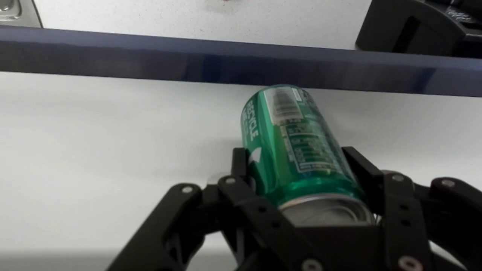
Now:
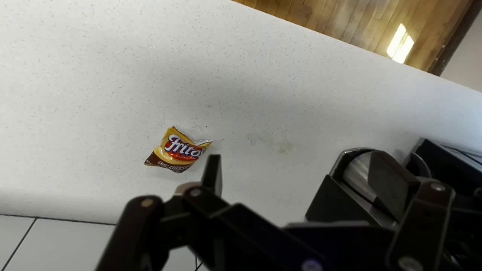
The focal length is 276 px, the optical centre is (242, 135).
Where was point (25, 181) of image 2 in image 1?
[115, 28]
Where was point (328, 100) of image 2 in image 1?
out of view
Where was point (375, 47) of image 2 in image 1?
out of view
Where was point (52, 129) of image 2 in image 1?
out of view
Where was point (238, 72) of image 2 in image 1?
out of view
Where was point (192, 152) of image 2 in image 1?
out of view
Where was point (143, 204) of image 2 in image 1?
on the gripper
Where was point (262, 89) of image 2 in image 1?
out of view
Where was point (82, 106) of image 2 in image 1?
out of view
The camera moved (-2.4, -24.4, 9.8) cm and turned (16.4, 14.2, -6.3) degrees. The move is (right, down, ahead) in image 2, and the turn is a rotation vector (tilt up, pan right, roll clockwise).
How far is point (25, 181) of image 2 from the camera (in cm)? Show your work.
Match in image 1: (115, 28)
Lens distortion: small
With the camera's turn undone = (115, 28) rotated by (-16.4, -14.2, 6.3) degrees = (44, 85)
Shift in y = 85 - 181 = -96 px
Pixels from centre = 85 - 135 = -50 px
Depth = (focal length * move down - pixels from centre * move ahead) / shift = (276 * (-24.4) - (-50) * 9.8) / (-96) = (-6734.4 - (-490)) / (-96) = -6244.4 / (-96) = 65.0 cm
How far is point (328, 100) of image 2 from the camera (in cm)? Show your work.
Match in image 1: out of view, so can't triangulate
Depth by eye ≈ 68.9 cm
